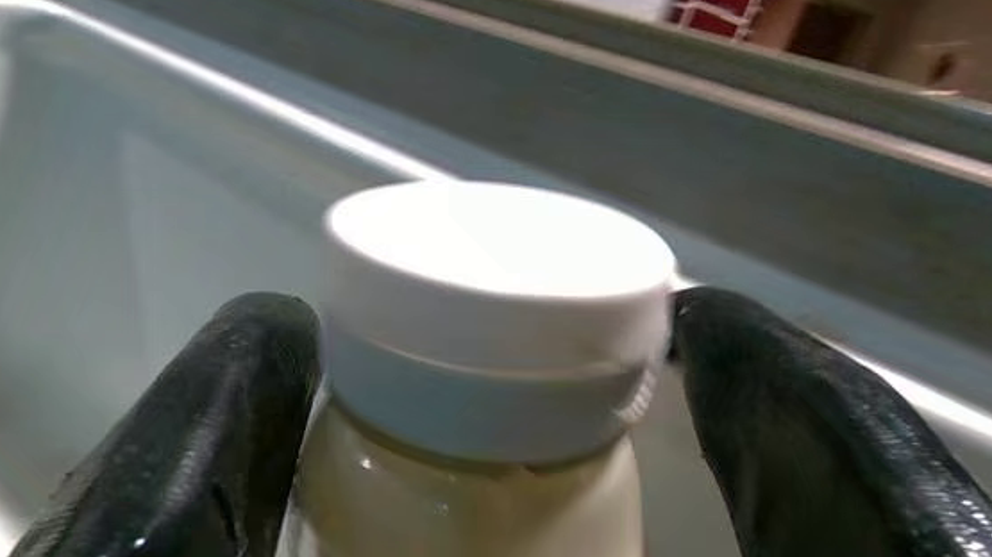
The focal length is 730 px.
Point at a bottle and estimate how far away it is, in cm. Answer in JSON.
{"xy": [470, 552], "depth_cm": 7.5}
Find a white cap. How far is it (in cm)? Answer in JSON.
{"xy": [497, 315], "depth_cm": 7.0}
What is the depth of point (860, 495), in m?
0.063
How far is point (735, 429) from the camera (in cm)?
7.9
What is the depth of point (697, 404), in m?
0.086
